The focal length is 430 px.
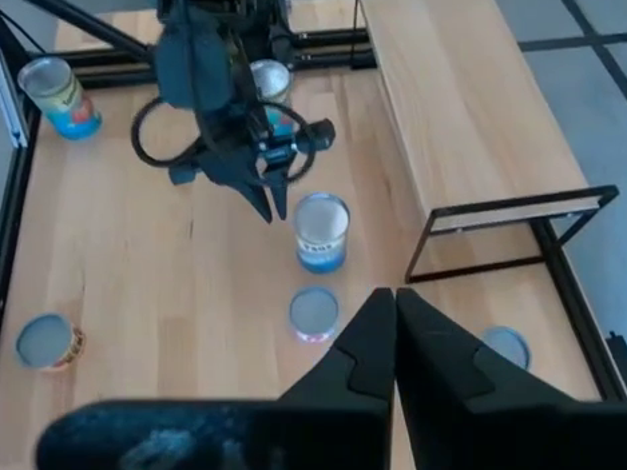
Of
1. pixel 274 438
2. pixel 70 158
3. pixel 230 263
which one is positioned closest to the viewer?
pixel 274 438

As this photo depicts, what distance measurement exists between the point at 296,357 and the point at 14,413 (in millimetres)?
326

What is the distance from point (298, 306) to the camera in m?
0.54

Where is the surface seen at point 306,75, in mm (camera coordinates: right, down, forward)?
(-10, -279, 754)

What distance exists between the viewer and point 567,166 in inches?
18.89

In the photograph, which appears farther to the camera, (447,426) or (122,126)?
(122,126)

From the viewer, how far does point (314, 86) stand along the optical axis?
0.74 meters

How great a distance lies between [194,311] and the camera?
0.56m

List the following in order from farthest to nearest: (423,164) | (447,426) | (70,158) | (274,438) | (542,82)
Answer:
(542,82), (70,158), (423,164), (447,426), (274,438)

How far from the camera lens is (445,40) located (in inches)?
22.72

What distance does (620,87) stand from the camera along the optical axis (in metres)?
1.83

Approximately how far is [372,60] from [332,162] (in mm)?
226

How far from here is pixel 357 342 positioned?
7.2cm

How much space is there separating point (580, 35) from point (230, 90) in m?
2.27

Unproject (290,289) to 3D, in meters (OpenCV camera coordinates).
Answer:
(-0.029, 0.072, 0.576)

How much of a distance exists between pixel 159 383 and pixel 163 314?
3.37 inches

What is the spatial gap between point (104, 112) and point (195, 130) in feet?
0.51

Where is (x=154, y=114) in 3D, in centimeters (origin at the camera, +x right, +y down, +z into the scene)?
(-25.7, -19.6, 71.6)

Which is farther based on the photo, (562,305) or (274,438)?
(562,305)

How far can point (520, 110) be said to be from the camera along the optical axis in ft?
1.71

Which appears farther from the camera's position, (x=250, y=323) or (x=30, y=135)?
(x=30, y=135)

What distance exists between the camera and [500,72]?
1.799 feet
